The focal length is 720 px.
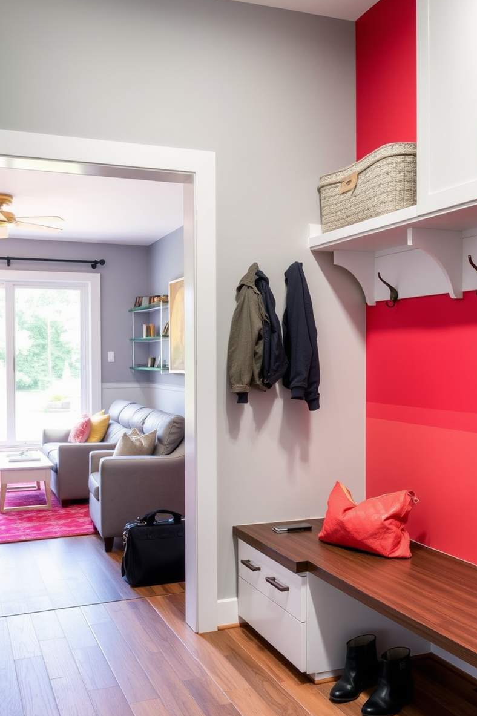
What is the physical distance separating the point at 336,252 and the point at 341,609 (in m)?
1.52

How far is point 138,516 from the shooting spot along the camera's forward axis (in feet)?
16.1

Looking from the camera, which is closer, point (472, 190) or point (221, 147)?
point (472, 190)

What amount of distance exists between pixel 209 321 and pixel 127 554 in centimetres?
157

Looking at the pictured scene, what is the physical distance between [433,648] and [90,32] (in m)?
2.88

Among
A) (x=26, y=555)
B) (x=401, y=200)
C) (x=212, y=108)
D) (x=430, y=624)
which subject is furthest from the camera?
(x=26, y=555)

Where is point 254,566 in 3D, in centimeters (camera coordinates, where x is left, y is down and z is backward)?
(-7, 88, -303)

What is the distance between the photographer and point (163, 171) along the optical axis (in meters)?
3.13

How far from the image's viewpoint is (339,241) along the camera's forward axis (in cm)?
305

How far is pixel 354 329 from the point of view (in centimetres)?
340

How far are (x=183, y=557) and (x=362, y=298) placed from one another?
5.79ft

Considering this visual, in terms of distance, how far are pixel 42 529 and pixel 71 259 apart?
351 cm

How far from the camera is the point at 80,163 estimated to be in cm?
298

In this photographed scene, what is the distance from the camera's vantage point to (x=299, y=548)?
9.25 ft

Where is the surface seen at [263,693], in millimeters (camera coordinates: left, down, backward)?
(-89, 1213, -2575)

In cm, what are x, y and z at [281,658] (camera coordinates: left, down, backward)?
(-17, 122, -289)

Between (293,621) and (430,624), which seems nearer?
(430,624)

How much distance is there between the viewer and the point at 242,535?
3.13 m

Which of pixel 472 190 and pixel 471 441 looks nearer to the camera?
pixel 472 190

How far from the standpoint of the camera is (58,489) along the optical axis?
629 cm

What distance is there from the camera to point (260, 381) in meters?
3.14

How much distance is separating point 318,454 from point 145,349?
16.9 ft

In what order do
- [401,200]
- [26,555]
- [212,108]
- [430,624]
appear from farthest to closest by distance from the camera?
[26,555] > [212,108] > [401,200] > [430,624]
